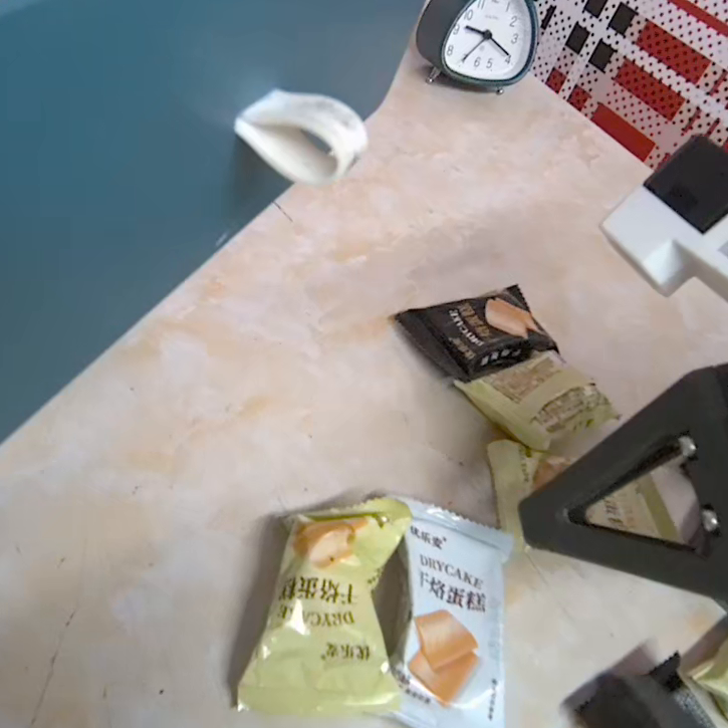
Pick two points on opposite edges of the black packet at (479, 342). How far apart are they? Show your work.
Real span: about 4.3 cm
Edges: (464, 299), (490, 371)
Span in pixels = sqrt((490 - 464)^2 + (371 - 299)^2) = 77 px
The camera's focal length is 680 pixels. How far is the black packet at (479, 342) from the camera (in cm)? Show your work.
Distance = focal length * real span / span in pixels = 680 * 4.3 / 77 = 38.0 cm
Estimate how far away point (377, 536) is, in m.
0.265
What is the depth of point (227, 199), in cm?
14.1
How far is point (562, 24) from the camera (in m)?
0.670
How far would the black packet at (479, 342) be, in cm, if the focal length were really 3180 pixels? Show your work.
Distance = focal length * real span / span in pixels = 3180 * 4.3 / 77 = 177.6 cm
